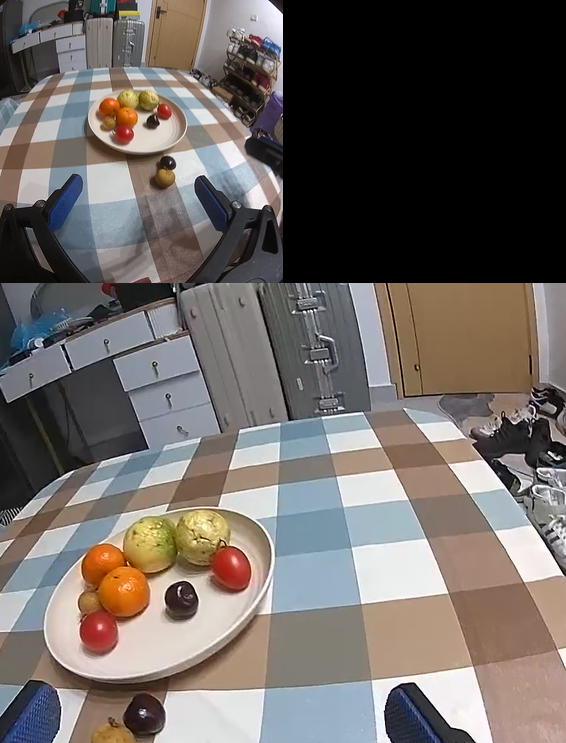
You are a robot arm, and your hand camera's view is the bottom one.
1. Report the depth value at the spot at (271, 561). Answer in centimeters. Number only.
29.7
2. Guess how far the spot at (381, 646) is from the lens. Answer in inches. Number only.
9.7
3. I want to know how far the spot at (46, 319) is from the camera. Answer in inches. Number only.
73.9
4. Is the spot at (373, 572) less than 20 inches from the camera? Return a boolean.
true
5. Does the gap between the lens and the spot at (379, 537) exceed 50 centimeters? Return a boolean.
false
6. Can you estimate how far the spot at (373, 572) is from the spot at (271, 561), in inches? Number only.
3.3
